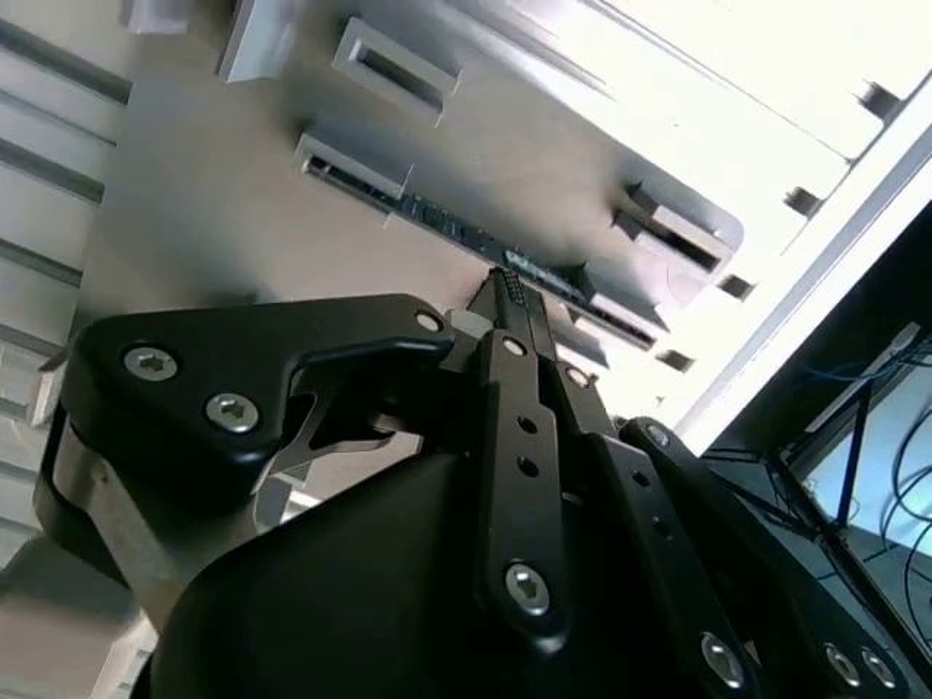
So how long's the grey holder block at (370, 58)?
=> around 0.034 m
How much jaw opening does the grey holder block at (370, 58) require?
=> around 0.015 m
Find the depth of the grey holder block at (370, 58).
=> around 0.171 m
